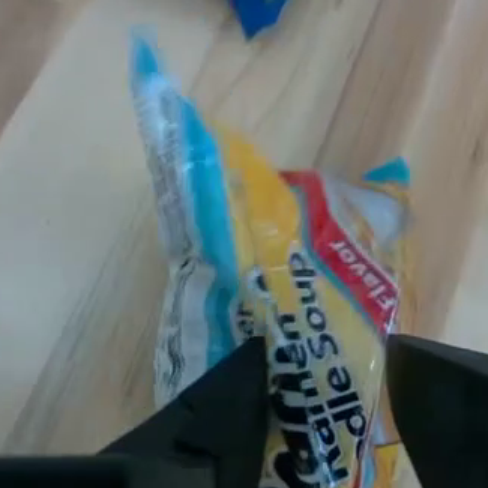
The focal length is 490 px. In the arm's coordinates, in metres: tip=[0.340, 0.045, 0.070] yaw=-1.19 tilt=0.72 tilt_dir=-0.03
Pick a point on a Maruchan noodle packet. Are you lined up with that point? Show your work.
Maruchan noodle packet: pixel (278, 257)
Going straight down, the gripper lands at: (326, 360)
Gap right in the picture ≈ -0.015 m
Gap up in the picture ≈ 0.020 m
Picture right, in the arm's axes = (cos(yaw), sin(yaw)) = (cos(-1.19), sin(-1.19)) = (0.372, -0.928)
Picture up, in the arm's axes = (-sin(yaw), cos(yaw)) = (0.928, 0.372)
Move = gap right * picture right + gap up * picture up = -0.015 * (0.372, -0.928) + 0.020 * (0.928, 0.372) = (0.013, 0.021) m
New position = tip + move = (0.340, 0.045) + (0.013, 0.021) = (0.353, 0.066) m
Distance to move = sqrt(0.013^2 + 0.021^2) = 0.025 m
Lined up (within 0.02 m)? 0.025 >= 0.02, so no
